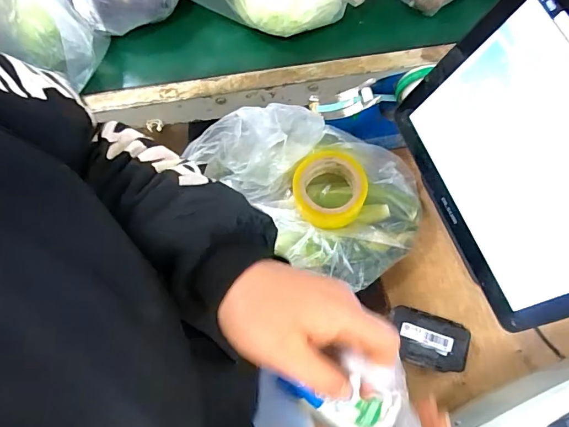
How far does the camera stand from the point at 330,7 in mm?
774

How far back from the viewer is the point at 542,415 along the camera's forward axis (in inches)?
17.74

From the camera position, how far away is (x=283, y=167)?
64.6 cm

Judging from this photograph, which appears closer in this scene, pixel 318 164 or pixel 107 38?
pixel 318 164

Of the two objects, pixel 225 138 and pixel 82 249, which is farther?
pixel 225 138

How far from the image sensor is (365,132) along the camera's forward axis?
73.1cm

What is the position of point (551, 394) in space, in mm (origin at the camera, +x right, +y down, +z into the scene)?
(306, 207, 457)

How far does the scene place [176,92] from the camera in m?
0.798

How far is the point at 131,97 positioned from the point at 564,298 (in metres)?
0.759

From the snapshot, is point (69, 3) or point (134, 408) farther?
point (69, 3)

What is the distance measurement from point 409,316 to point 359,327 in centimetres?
39.1

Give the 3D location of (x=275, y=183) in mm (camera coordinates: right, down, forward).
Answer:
(-13, -46, 662)

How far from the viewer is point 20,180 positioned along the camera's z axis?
0.237 meters

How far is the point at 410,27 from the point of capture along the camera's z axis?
0.834m

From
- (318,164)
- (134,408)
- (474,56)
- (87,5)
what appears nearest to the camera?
(134,408)

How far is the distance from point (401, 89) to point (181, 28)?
47.5 centimetres

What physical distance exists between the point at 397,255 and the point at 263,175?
244 millimetres

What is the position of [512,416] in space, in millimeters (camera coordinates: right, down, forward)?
(259, 230, 457)

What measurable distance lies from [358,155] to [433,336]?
0.296 metres

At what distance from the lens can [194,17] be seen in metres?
0.848

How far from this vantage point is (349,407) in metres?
0.474

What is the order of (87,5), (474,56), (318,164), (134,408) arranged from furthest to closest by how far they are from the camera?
(87,5), (318,164), (474,56), (134,408)

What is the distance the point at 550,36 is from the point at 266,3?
0.494 metres
